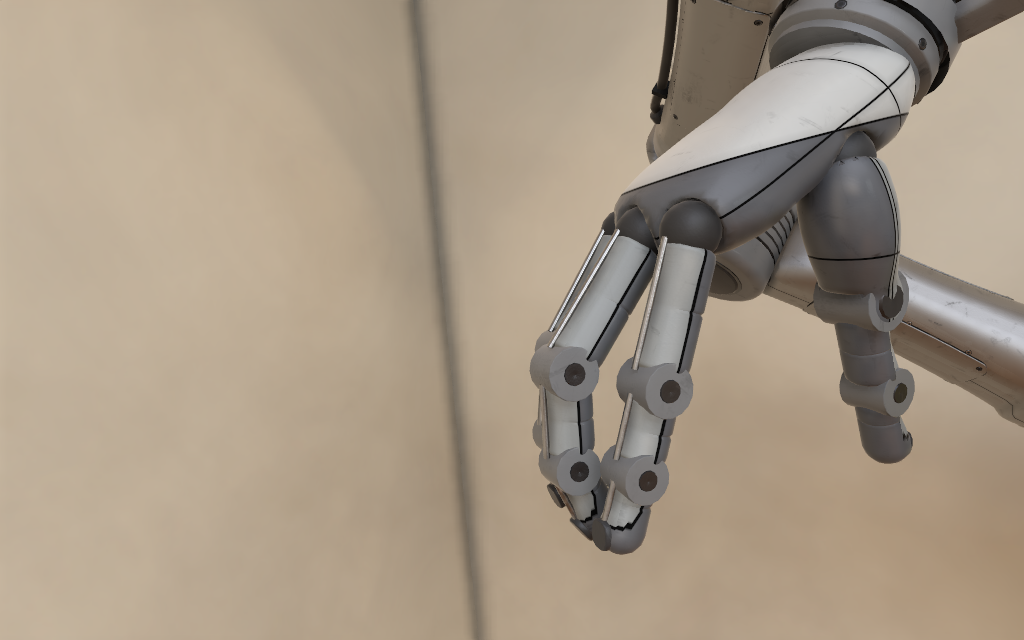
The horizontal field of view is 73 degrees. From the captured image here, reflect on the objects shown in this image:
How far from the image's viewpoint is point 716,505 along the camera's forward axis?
0.943 metres

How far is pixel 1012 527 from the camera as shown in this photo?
0.793 metres

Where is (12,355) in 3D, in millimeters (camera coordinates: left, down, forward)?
(388, 28, 539)

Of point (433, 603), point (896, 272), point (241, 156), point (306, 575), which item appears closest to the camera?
point (896, 272)

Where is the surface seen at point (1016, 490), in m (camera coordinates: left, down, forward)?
(-0.571, 0.193, 0.786)

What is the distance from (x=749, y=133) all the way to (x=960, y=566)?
836mm

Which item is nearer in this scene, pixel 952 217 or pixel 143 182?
pixel 143 182

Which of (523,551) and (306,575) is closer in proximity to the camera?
(306,575)

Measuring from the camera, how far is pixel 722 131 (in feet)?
0.734

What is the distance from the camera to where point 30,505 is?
0.547 metres

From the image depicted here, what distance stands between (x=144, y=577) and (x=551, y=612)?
63.9 cm

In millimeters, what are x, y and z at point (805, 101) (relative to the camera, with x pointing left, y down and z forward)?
(-92, -69, 219)

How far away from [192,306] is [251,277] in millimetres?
82

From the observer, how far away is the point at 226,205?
2.384 ft

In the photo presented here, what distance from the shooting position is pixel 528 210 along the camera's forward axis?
101.1 centimetres

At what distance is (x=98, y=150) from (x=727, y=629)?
94.2 cm

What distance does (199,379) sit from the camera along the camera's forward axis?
0.689 meters

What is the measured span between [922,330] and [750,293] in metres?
0.127

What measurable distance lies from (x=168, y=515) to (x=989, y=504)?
88.6 cm

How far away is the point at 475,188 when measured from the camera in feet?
3.428

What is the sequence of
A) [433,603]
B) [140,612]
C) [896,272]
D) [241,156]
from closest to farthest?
[896,272] → [140,612] → [241,156] → [433,603]

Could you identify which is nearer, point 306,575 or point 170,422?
point 170,422

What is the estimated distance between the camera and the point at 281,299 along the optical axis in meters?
0.790
